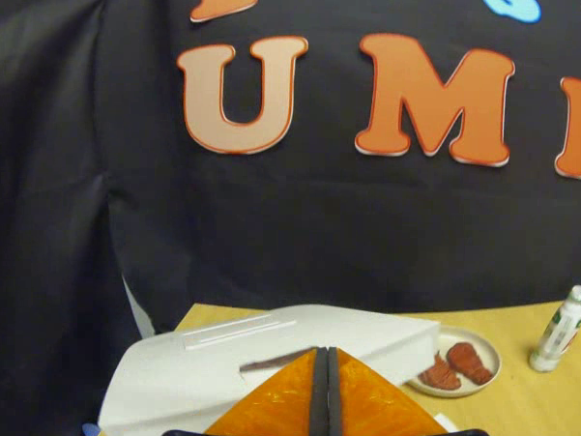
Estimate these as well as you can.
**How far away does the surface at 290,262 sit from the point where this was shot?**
76.2 cm

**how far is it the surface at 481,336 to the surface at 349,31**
77.4 cm

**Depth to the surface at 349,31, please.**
55.3 cm

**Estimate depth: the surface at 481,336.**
47.1 cm

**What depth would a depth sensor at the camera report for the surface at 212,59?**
63.2 cm

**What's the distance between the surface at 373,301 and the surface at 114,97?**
94.1 cm

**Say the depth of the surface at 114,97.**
69.3 cm

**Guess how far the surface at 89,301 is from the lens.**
69.0 cm

